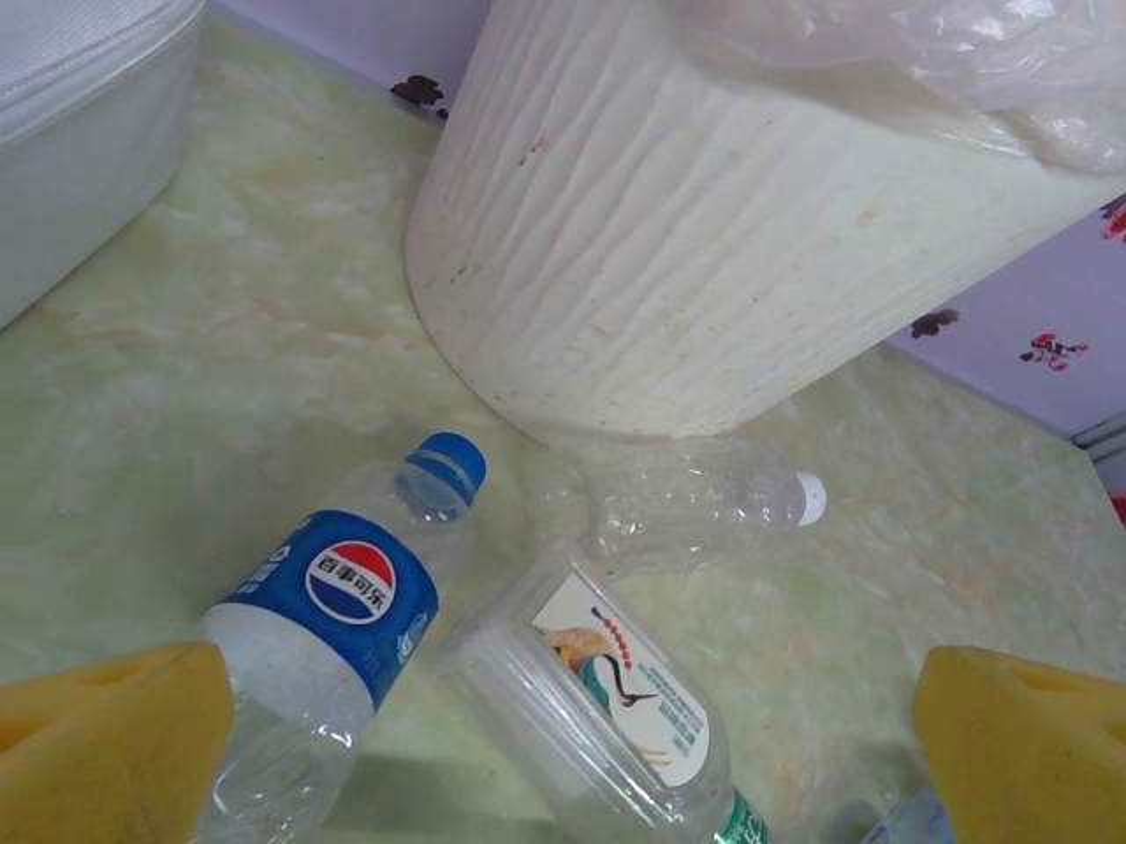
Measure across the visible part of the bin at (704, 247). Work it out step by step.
Real span ≈ 27.2 cm
Edges: (410, 218), (1077, 218)
Span in the image = 1077 - 410 = 667 px
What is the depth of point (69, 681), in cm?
7.5
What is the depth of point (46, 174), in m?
0.212
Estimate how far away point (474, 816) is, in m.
0.243
